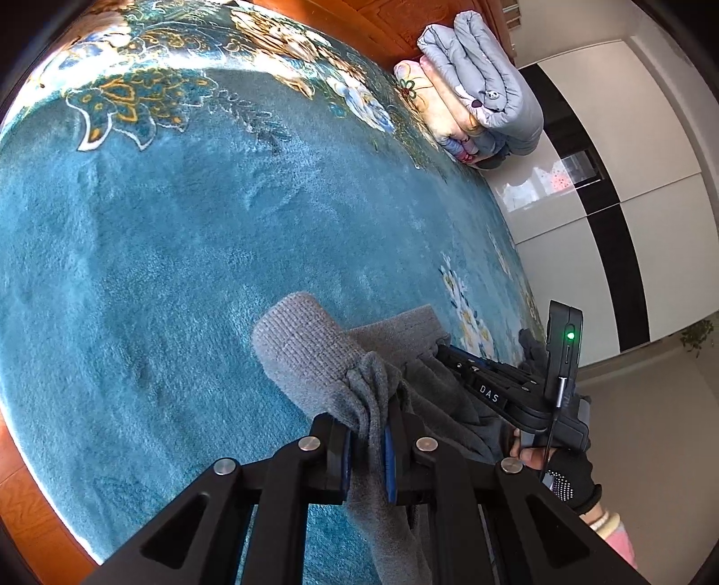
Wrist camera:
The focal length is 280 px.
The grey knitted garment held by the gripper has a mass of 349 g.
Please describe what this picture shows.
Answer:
A black gripper in the foreground pinches a grey knitted garment over a blue plush blanket with a floral pattern, while a second device held by a gloved hand, folded bedding and white cabinets with a black stripe appear beyond it.
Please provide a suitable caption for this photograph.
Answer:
Grippers handle a grey knitted garment above a blue floral blanket.
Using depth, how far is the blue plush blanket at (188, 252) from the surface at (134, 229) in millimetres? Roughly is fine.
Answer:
38
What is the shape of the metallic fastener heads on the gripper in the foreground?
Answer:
The fastener heads are round.
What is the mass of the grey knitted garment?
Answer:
The grey knitted garment has a mass of 349 g.
